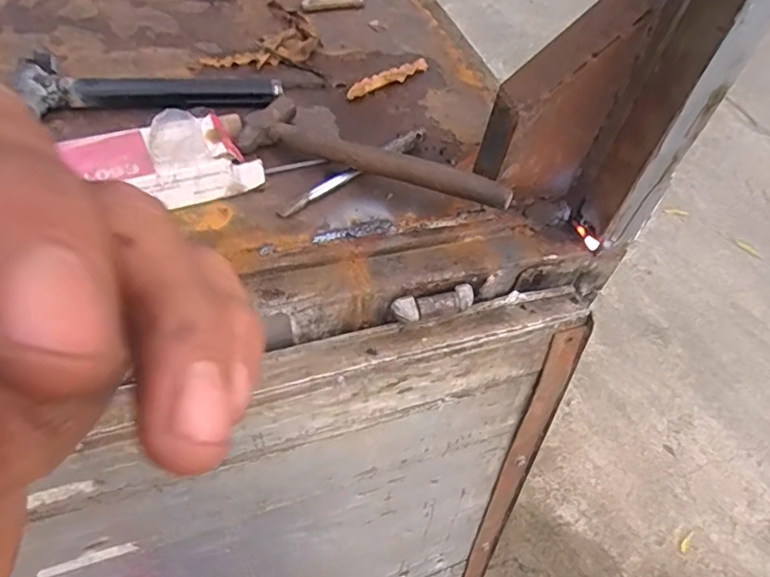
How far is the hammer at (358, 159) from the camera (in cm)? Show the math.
Edges: (241, 129), (510, 190)
Actual size across the line of sight ≈ 28.3 cm
Size in the image = √((510 − 241)² + (190 − 129)²) = 276 px
Focal length ≈ 540 px
Depth = focal length × actual size ÷ size in the image = 540 × 28.3 ÷ 276 = 55.4 cm
